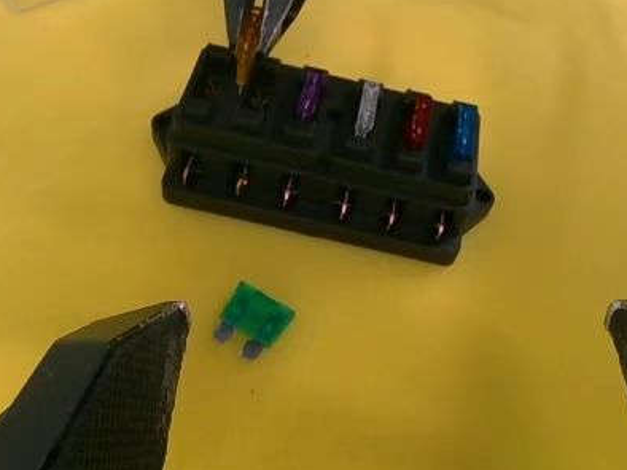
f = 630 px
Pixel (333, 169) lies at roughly 17.8 cm from the camera.
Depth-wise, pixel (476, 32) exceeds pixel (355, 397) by 10.1 cm.
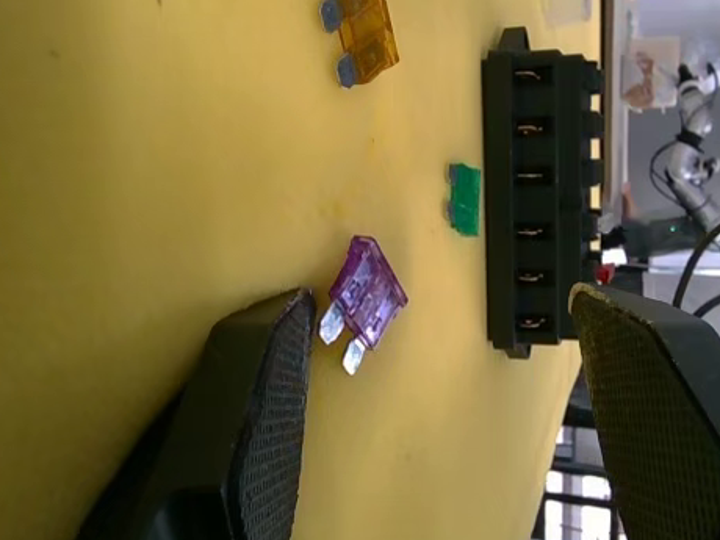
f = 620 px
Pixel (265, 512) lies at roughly 6.5 cm from the camera.
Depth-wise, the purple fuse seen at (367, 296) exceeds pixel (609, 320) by 2.6 cm.
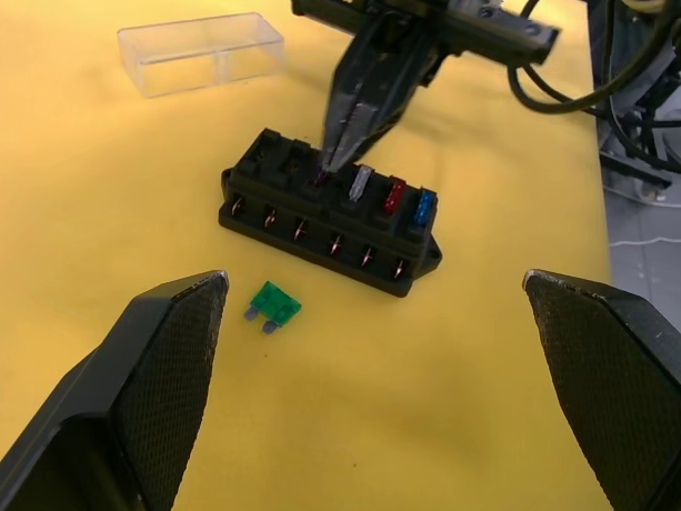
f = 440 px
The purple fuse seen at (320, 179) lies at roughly 18.8 cm from the camera.
